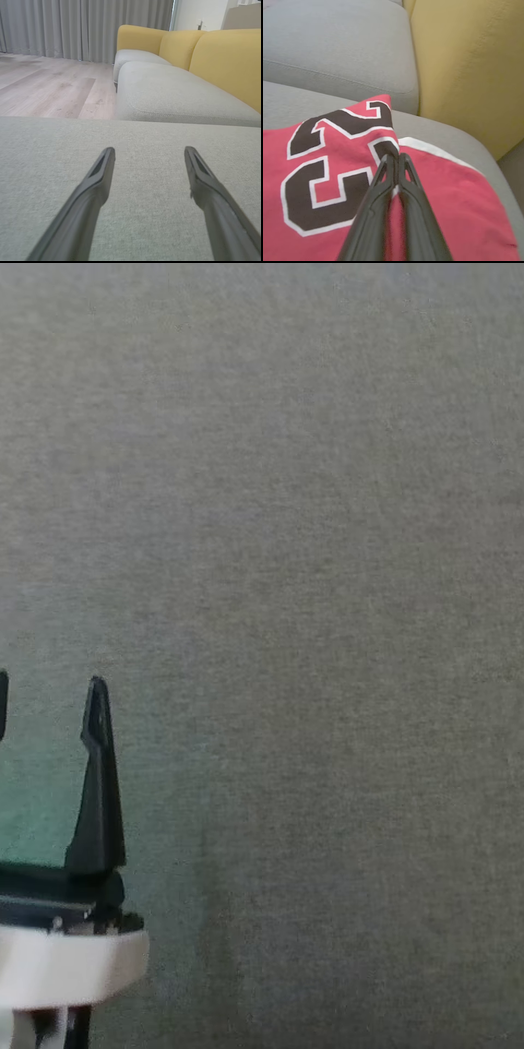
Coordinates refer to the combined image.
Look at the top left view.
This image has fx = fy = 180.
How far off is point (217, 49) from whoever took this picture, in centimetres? 109.8
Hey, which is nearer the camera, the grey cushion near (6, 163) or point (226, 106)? grey cushion near (6, 163)
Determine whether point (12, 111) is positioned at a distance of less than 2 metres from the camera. yep
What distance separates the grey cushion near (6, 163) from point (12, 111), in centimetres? 118.9
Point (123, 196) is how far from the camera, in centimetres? 19.0
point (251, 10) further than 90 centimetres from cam yep
